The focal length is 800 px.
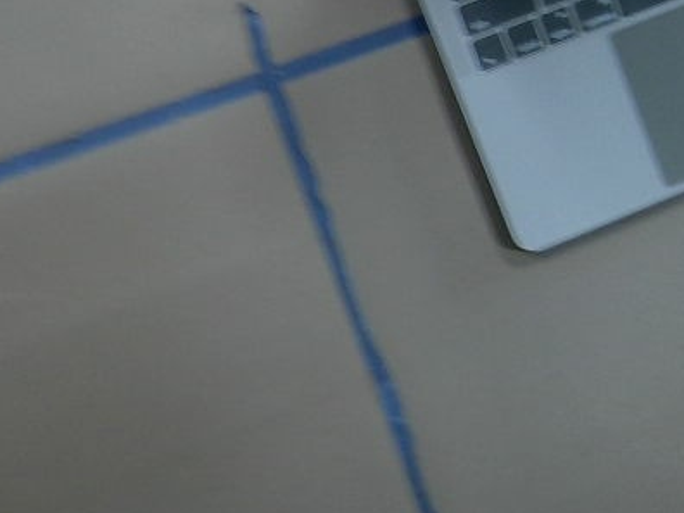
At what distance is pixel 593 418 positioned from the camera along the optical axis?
0.415m

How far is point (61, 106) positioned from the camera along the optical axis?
14.72 inches

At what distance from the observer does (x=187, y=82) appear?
388 millimetres

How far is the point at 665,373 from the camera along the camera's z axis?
426 millimetres

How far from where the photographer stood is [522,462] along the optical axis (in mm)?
404

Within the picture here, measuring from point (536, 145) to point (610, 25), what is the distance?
77mm

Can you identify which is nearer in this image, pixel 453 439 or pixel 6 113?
pixel 6 113

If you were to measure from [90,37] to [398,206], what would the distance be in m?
0.169

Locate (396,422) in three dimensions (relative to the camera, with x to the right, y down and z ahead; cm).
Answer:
(2.6, 8.1, 39.3)

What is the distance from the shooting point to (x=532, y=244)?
0.414 metres

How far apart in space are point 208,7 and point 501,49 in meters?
0.148

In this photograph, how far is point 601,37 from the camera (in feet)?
1.426

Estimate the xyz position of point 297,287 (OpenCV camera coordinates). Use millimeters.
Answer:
(-21, 15, 390)

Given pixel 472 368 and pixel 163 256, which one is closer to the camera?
pixel 163 256

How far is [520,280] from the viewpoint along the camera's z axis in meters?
0.414

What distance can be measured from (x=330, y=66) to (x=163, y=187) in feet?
0.337

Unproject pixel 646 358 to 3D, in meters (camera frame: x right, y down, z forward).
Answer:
(0.155, 0.052, 0.424)

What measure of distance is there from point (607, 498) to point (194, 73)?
0.294m

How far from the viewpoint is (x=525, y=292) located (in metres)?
0.414

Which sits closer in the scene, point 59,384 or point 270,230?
point 59,384

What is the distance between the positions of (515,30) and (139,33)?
188mm
